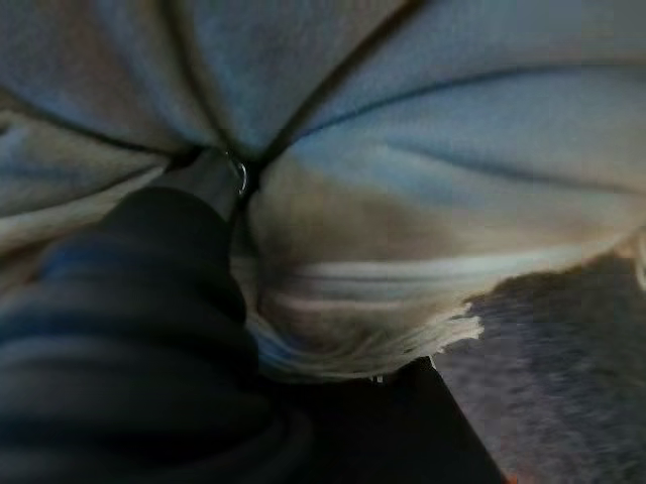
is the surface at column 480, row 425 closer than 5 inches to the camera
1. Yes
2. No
2
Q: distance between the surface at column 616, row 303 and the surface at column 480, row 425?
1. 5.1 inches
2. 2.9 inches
1
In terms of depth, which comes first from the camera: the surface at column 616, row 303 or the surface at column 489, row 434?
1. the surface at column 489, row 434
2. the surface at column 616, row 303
2
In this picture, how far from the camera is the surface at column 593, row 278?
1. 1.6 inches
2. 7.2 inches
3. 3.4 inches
2
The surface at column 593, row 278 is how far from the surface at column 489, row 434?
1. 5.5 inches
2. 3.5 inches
1
